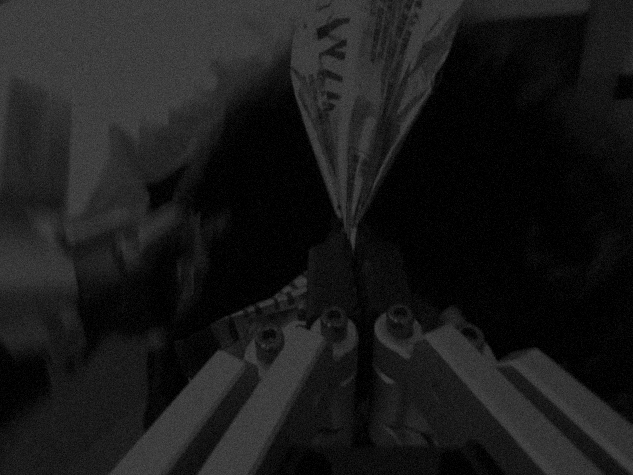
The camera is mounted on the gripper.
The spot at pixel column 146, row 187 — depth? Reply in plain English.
Measured from the camera, the spot at pixel column 146, row 187 is 525mm away.
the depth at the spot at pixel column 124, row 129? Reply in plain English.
In this image, the depth of the spot at pixel column 124, row 129 is roughly 471mm.
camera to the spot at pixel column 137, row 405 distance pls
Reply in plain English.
Measured from the camera, the spot at pixel column 137, row 405 is 684mm away.
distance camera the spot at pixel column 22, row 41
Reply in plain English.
The spot at pixel column 22, row 41 lies at roughly 410mm from the camera.
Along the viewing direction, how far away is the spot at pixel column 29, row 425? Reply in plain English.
Looking through the camera, the spot at pixel column 29, row 425 is about 566mm away.
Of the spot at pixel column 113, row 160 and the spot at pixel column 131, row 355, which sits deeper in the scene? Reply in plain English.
Between the spot at pixel column 131, row 355 and the spot at pixel column 113, row 160, the one that lies farther from the camera is the spot at pixel column 131, row 355.
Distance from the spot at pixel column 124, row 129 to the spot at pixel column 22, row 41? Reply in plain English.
The vector from the spot at pixel column 22, row 41 to the spot at pixel column 124, row 129 has a length of 130mm.
